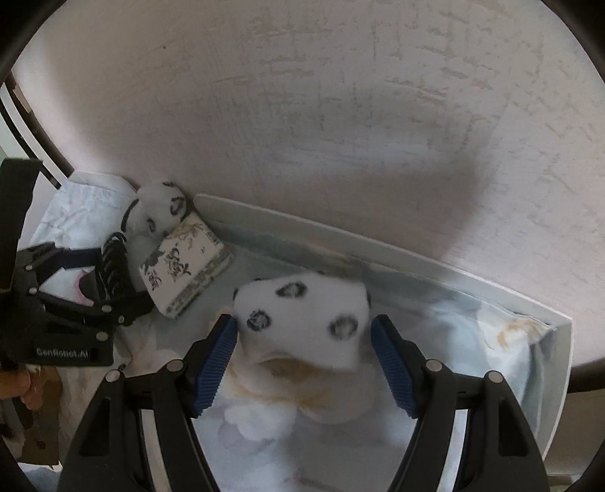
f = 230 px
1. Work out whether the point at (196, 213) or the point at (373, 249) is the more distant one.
The point at (196, 213).
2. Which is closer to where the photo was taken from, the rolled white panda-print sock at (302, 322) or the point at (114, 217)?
The rolled white panda-print sock at (302, 322).
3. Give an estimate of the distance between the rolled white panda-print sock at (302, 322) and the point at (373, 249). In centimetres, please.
Approx. 5.0 cm.
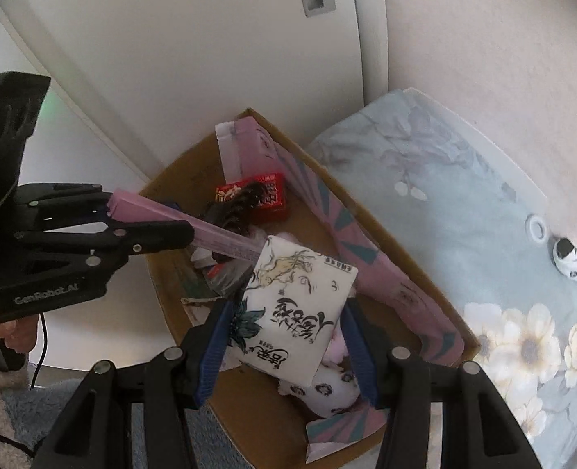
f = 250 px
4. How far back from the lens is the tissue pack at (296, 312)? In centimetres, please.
Approx. 11.1 cm.
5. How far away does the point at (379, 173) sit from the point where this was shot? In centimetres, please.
Approx. 29.1 cm.
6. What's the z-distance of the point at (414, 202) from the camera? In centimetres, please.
Approx. 26.3 cm.
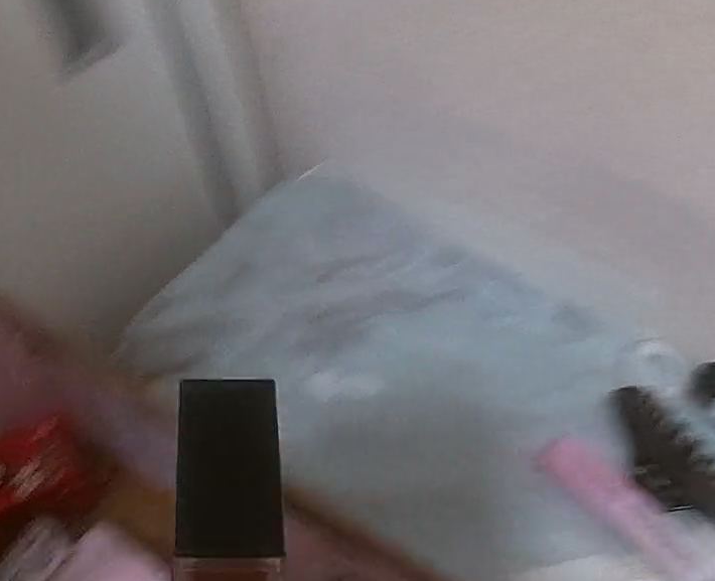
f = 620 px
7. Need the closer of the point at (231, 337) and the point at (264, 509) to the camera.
The point at (264, 509).
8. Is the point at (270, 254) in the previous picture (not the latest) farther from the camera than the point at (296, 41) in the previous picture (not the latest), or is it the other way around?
The point at (296, 41) in the previous picture (not the latest).
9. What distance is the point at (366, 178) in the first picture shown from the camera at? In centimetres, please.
Approx. 8.3 cm.
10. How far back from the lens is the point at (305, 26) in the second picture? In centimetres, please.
Approx. 30.0 cm.
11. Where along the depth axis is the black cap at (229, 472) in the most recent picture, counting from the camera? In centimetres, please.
Approx. 11.2 cm.
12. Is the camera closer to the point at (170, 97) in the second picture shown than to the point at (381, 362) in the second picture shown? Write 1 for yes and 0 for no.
0
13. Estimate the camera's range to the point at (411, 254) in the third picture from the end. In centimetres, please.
Approx. 10.6 cm.
